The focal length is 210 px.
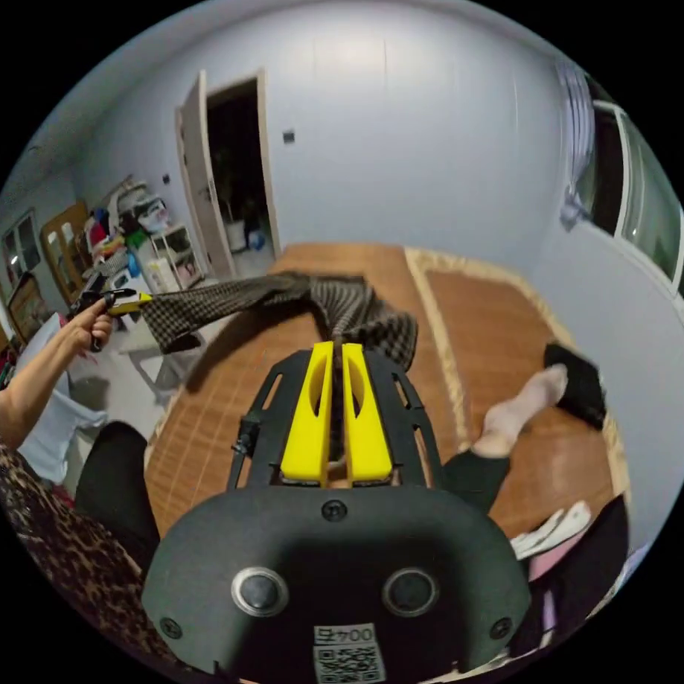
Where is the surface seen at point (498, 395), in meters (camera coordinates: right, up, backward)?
(0.479, -0.157, -0.520)

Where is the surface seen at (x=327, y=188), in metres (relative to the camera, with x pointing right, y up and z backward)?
(-0.126, 1.343, -1.557)

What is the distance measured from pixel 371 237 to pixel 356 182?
20.36 inches

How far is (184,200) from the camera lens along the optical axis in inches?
65.44

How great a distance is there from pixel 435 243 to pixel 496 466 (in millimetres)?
1876

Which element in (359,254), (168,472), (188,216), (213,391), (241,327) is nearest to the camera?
(168,472)

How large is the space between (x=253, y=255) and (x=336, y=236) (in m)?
1.736

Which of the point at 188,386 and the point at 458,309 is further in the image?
the point at 458,309

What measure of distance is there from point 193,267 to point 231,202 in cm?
141.4

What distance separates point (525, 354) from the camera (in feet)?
2.081

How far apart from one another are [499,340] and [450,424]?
45.7cm

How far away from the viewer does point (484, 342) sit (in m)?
0.680

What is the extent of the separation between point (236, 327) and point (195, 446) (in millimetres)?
452

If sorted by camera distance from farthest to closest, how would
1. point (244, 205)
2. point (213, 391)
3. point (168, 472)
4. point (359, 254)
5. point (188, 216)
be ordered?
point (244, 205) > point (188, 216) > point (359, 254) > point (213, 391) > point (168, 472)

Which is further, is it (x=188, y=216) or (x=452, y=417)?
(x=188, y=216)

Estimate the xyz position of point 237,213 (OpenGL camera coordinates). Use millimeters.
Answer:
(-1694, 2118, -2828)

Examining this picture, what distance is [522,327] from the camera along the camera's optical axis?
2.456 feet

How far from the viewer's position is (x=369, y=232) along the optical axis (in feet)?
5.775

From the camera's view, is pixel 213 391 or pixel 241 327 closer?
pixel 213 391

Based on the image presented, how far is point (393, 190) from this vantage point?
147.2 cm

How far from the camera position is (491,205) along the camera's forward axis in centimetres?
130.4

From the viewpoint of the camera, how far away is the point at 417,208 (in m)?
1.520

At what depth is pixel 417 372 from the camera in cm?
59.2
